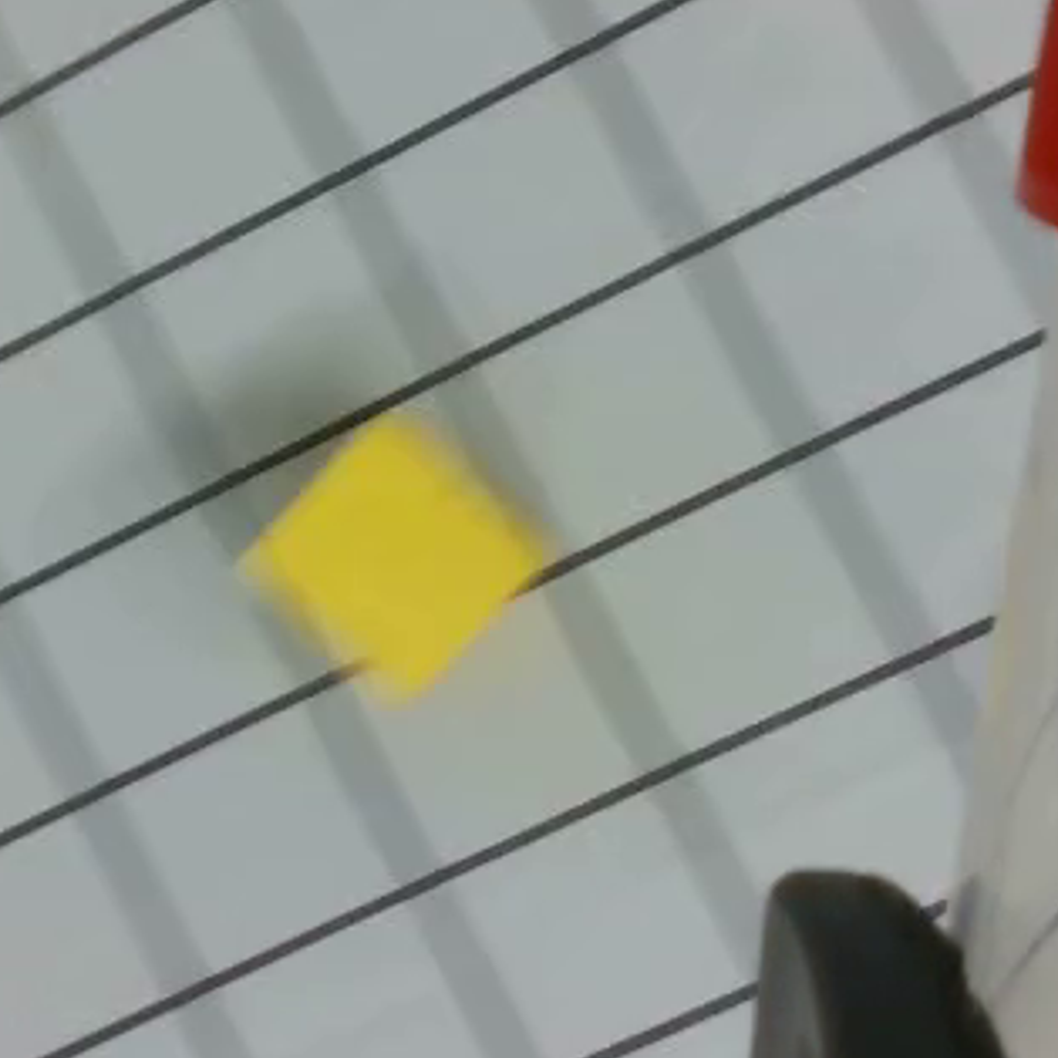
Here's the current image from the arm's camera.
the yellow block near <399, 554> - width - 0.036 meters
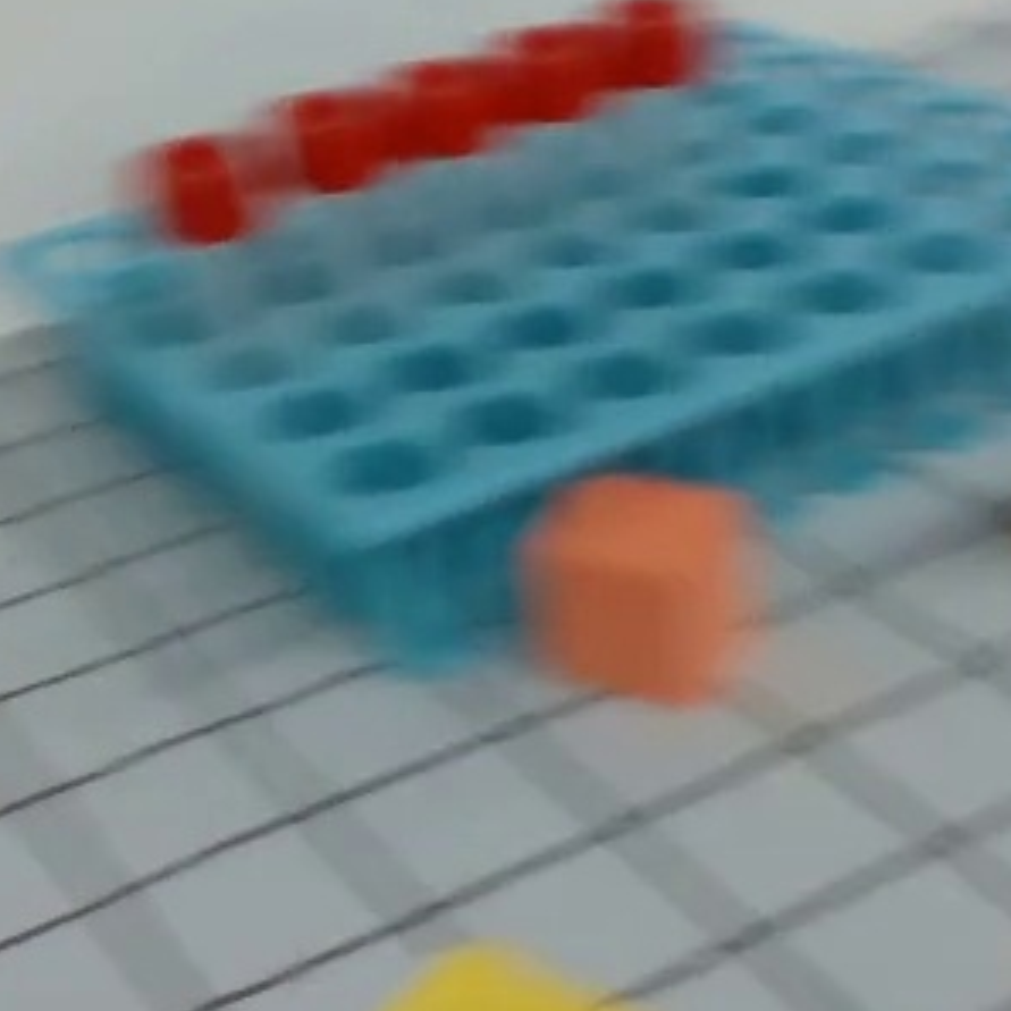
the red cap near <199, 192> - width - 0.023 meters
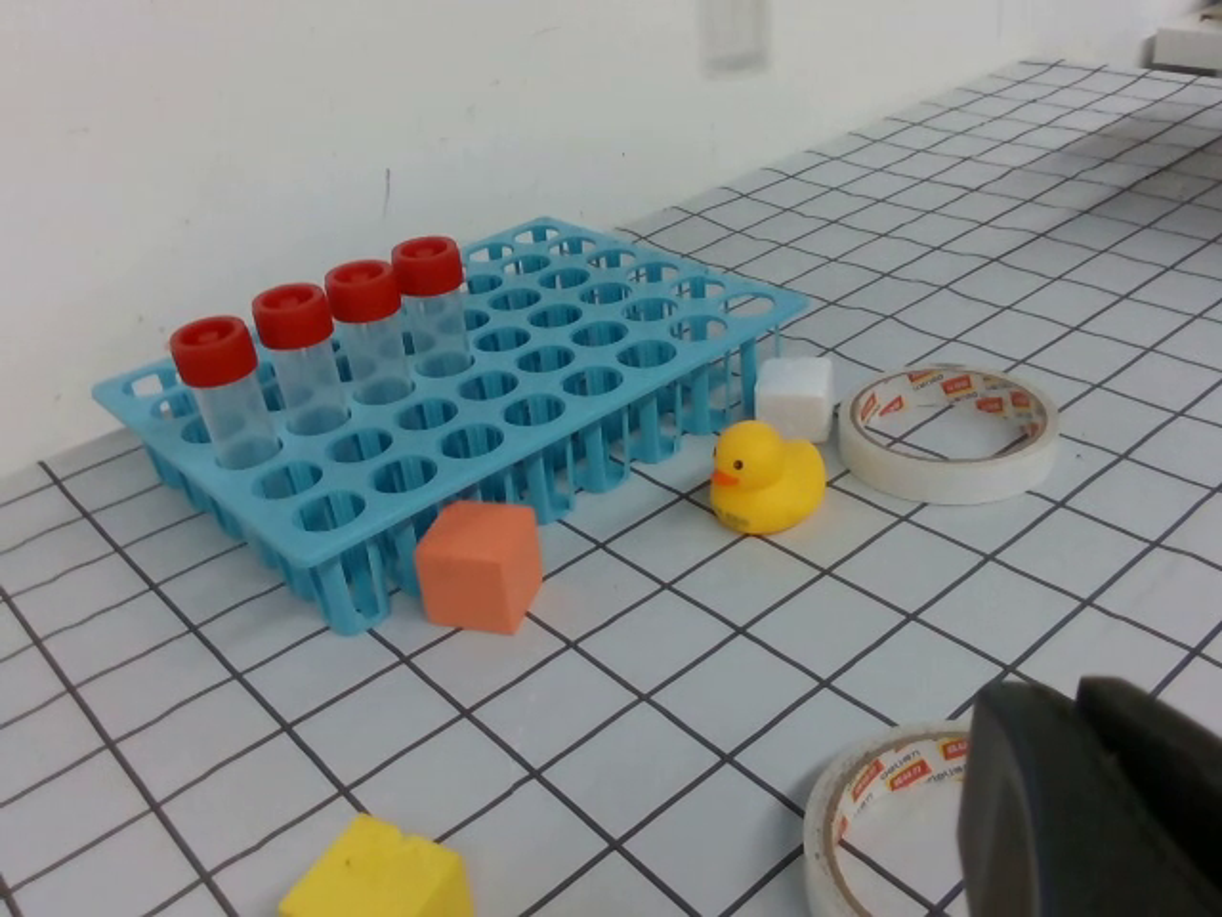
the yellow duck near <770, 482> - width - 0.049 meters
